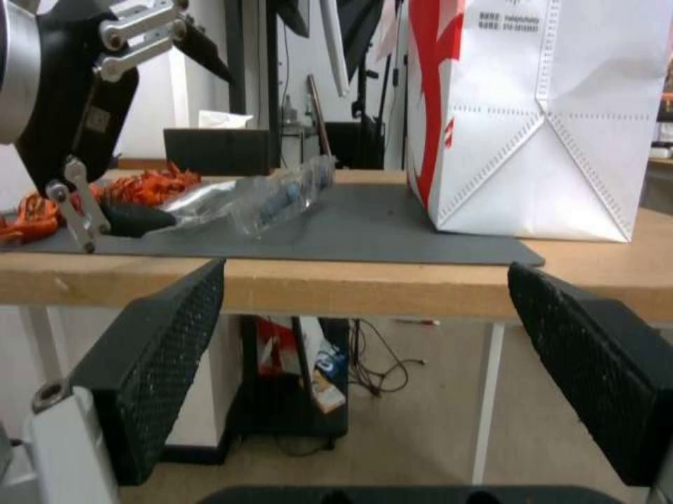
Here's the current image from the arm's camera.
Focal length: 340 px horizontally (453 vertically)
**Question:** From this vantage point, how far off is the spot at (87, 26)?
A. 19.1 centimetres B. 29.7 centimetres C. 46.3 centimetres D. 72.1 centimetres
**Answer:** A

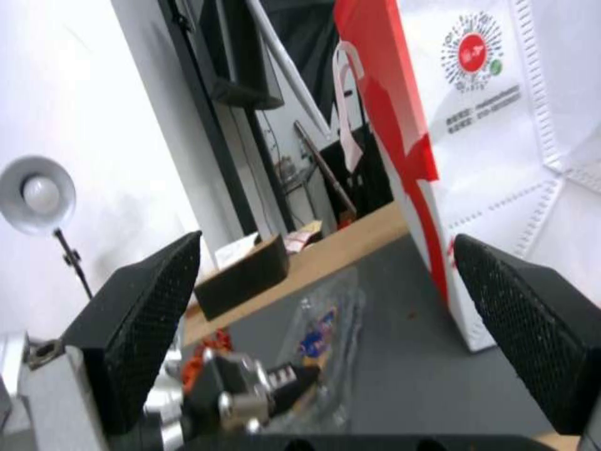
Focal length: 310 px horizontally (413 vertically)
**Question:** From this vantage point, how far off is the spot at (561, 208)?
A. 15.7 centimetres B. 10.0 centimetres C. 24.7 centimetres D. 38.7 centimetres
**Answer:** C

